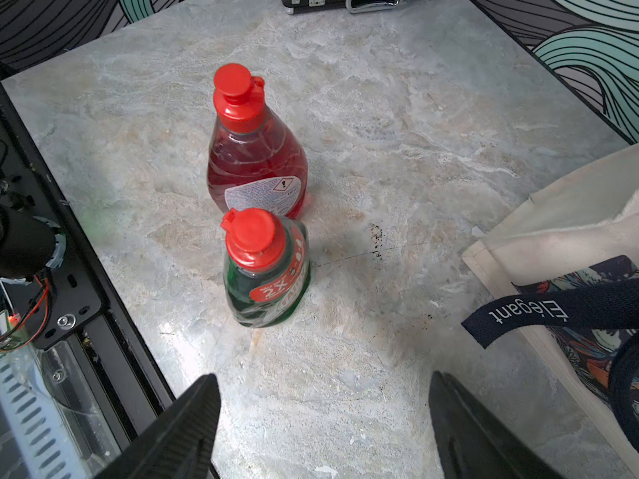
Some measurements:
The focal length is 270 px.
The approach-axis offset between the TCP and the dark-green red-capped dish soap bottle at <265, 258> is 5 centimetres.
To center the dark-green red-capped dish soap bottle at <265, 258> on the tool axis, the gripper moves 3 centimetres left and 2 centimetres up.
